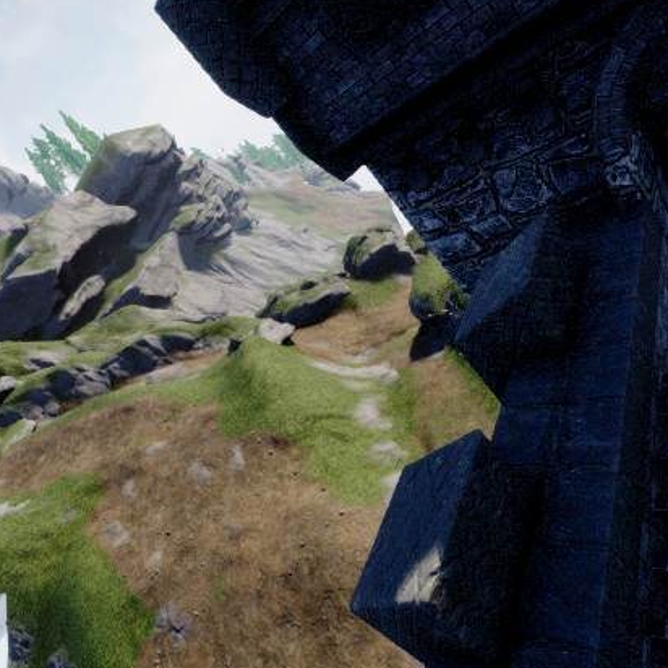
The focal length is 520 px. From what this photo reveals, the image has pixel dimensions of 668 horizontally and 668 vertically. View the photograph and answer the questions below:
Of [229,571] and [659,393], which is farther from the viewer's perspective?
[229,571]

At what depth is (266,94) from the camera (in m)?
6.92

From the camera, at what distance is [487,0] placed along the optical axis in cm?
515

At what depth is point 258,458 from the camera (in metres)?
28.7

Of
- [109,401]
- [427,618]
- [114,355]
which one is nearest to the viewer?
[427,618]

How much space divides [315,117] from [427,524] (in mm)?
5614

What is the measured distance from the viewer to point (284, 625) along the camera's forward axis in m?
20.8

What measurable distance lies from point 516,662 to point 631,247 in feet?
14.8

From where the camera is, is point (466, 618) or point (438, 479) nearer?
point (466, 618)

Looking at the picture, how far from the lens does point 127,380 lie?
50101 mm

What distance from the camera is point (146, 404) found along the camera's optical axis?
38392 millimetres

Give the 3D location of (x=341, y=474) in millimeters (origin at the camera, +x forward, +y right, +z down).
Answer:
(25919, 467, 6883)

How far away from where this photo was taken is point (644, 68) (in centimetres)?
617

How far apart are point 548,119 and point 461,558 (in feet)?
16.8

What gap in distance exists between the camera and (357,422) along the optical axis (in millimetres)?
29891

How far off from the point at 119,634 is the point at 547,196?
27.1 meters

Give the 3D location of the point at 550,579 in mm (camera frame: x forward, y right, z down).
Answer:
(3847, 1643, 1849)

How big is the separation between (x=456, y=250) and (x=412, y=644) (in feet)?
19.2

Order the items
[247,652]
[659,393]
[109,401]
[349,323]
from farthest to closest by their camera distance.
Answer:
[349,323]
[109,401]
[247,652]
[659,393]

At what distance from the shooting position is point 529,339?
5403 millimetres

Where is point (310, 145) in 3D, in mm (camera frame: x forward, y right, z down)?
(7463, -314, -2737)

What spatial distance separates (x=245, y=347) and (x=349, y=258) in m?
19.6

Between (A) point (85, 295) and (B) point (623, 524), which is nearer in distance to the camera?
(B) point (623, 524)
